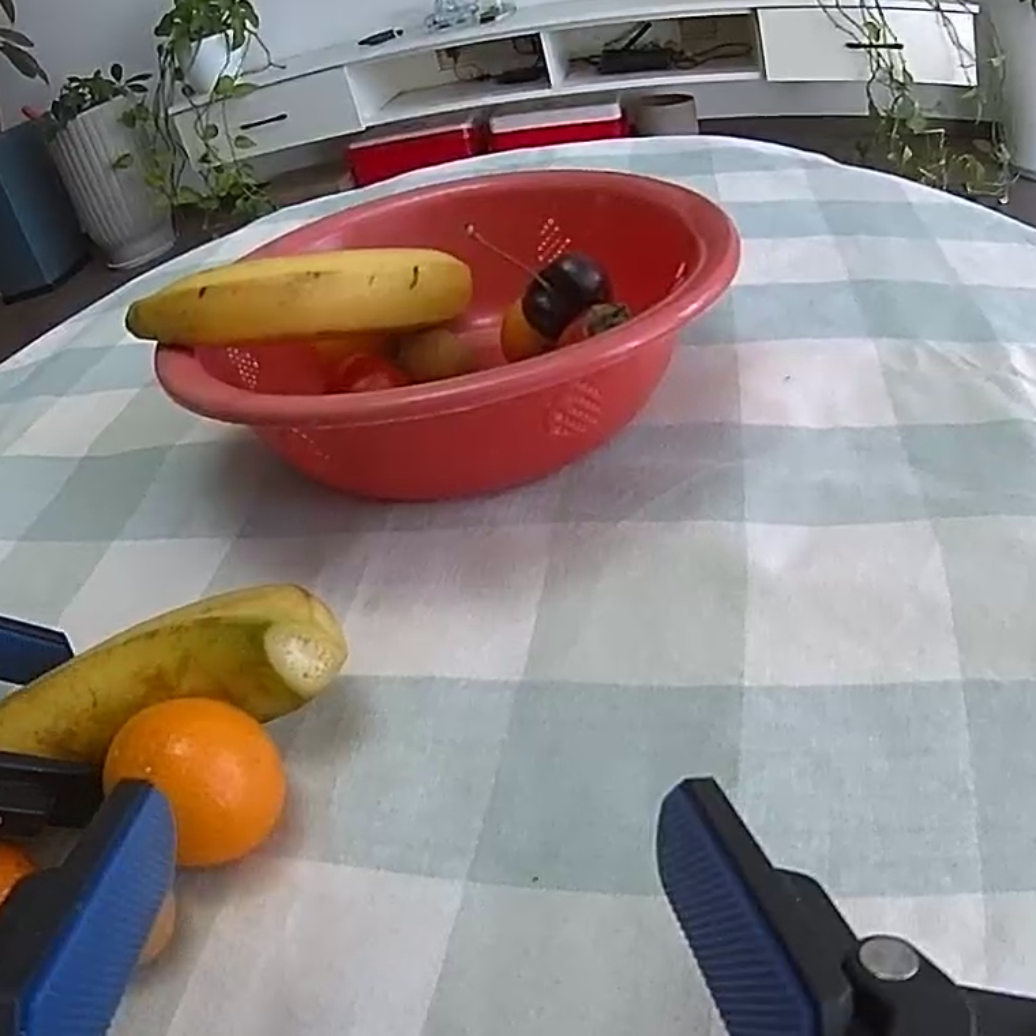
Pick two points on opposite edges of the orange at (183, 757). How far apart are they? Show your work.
Actual size ≈ 3.8 cm
Edge pixels: (140, 712), (262, 839)
Size in the image = sqrt((262 - 140)^2 + (839 - 712)^2) = 176 px
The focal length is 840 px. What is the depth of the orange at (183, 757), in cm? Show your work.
Distance = focal length * actual size / size in the image = 840 * 3.8 / 176 = 18.1 cm
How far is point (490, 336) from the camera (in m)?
0.322
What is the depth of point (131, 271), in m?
2.170
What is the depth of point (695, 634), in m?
0.191
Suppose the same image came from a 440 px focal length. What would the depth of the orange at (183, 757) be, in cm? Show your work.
Distance = focal length * actual size / size in the image = 440 * 3.8 / 176 = 9.5 cm
